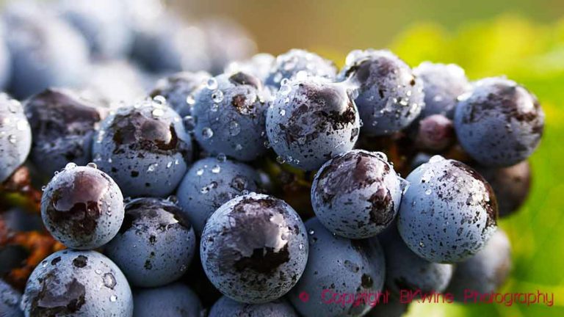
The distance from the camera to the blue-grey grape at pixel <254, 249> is 0.113 m.
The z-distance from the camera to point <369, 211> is 0.115 m.
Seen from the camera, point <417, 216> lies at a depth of 0.117 m.
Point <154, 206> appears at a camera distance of 0.120 m.
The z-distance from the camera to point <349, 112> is 0.117 m.
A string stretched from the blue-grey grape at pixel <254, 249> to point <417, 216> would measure 0.022 m.
